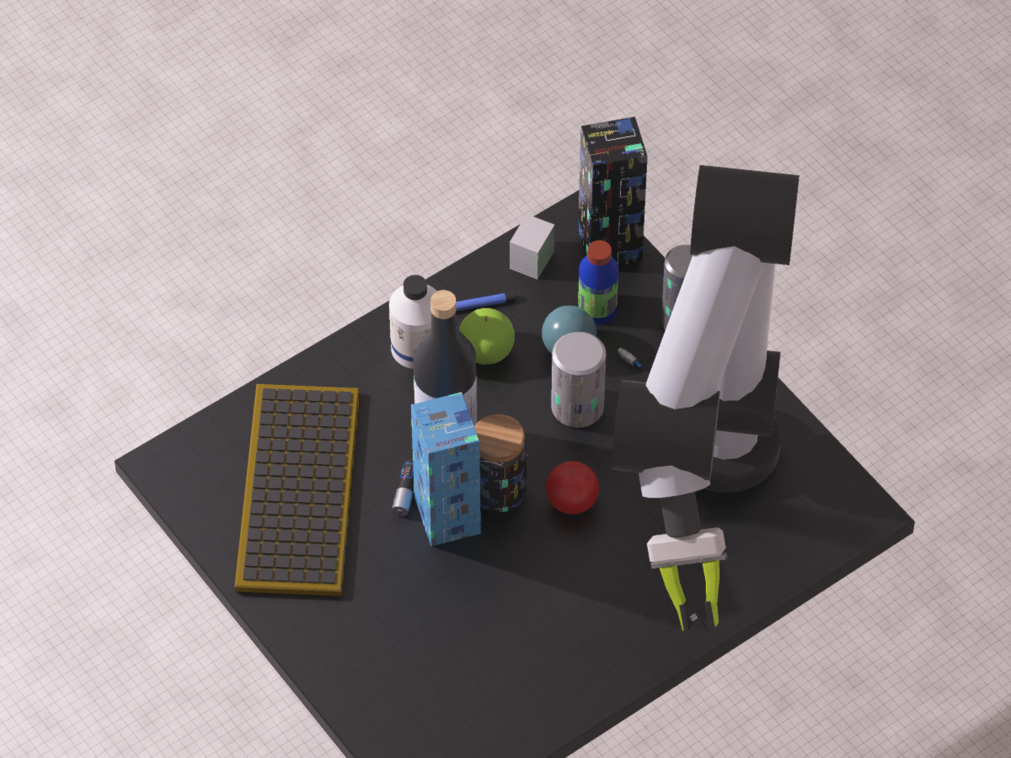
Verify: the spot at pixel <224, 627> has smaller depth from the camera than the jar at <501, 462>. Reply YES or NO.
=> NO
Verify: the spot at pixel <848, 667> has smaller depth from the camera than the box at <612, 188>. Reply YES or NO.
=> NO
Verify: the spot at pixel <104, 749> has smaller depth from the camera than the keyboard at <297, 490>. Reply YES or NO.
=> NO
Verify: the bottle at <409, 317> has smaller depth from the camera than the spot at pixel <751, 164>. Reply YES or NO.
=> YES
